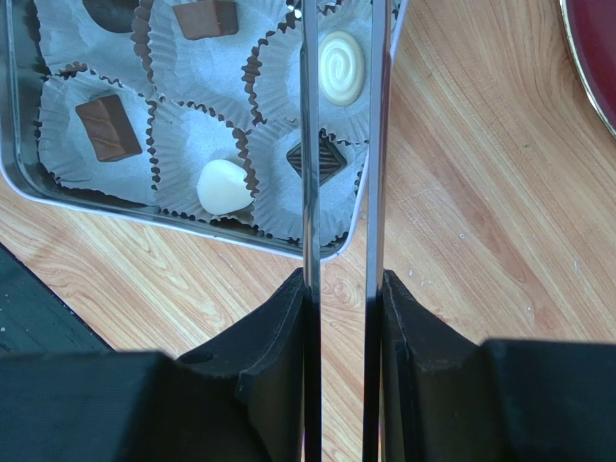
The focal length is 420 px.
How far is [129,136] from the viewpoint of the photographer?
0.250 meters

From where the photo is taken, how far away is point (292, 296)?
0.112m

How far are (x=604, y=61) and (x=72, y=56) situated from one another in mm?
283

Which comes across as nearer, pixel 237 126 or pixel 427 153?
pixel 237 126

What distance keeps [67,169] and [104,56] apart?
69mm

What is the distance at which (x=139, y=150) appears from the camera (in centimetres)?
25.6

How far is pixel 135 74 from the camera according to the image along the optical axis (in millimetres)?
220

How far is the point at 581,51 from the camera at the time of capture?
0.198 m

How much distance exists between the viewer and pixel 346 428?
1.024ft

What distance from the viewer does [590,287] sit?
9.87 inches

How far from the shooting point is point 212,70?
0.214m

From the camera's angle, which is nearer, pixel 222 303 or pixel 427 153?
pixel 427 153

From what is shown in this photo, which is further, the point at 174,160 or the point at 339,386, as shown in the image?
the point at 339,386

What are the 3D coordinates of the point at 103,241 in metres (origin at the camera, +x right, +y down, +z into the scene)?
(-0.137, 0.007, 0.291)

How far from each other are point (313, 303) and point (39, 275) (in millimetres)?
266

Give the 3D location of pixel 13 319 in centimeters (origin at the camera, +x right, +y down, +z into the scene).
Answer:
(-21.4, 6.4, 31.8)

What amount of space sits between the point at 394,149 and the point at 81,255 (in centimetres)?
22.4

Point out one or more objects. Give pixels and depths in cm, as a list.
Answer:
- tin (4, 144): 21.8 cm
- counter (515, 240): 24.9 cm
